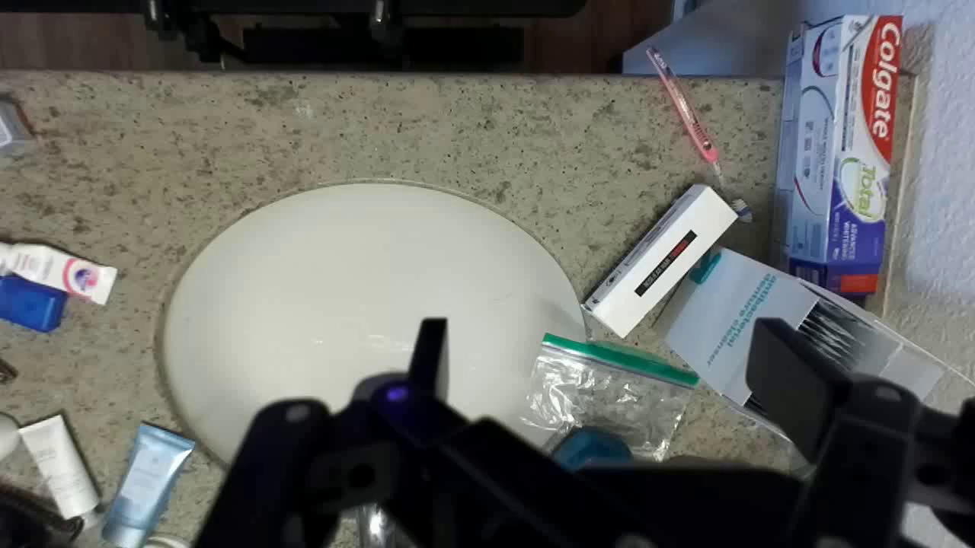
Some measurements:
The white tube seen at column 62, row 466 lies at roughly 52.7 cm from the camera.
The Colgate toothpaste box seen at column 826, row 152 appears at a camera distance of 47.6 cm.
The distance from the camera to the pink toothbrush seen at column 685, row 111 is 52.8 cm.
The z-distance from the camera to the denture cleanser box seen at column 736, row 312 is 46.1 cm.
